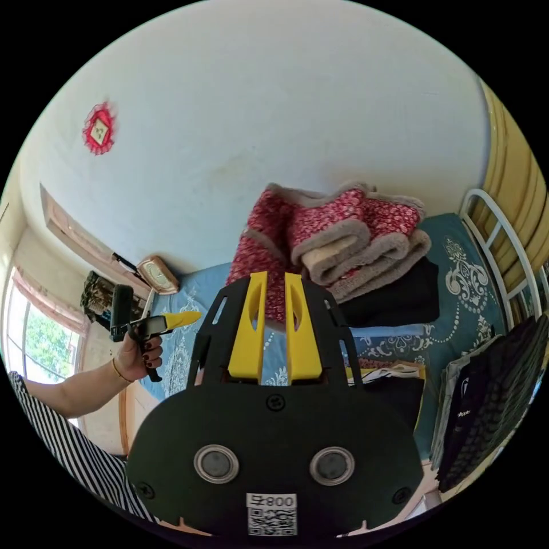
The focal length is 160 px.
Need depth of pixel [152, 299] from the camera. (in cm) 114.4 centimeters.
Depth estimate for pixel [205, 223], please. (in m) 0.649 meters.
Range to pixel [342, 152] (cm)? 35.7 centimeters.
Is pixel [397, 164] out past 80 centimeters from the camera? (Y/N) N.
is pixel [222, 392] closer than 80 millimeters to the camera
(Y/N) Y.
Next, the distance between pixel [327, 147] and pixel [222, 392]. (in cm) 53.7 centimeters.
